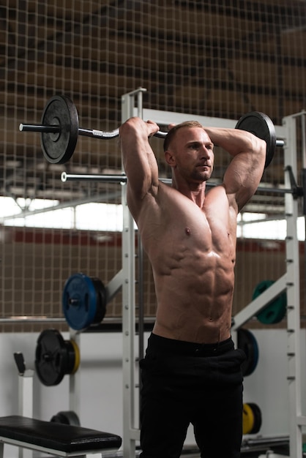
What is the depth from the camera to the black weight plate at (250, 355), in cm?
452.3
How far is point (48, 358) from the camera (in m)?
4.07
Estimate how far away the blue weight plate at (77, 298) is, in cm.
405.5
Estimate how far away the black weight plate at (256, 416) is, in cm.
449.6
